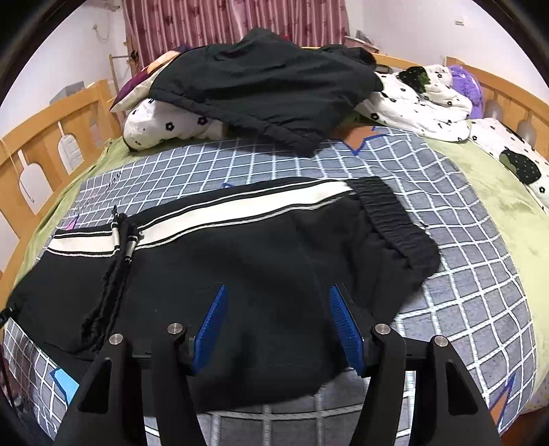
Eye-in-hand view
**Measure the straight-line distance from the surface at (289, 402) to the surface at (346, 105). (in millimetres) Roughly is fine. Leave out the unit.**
489

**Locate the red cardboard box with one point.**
red cardboard box not visible

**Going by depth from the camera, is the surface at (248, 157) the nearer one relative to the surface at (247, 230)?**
no

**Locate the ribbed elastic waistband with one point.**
(394, 219)

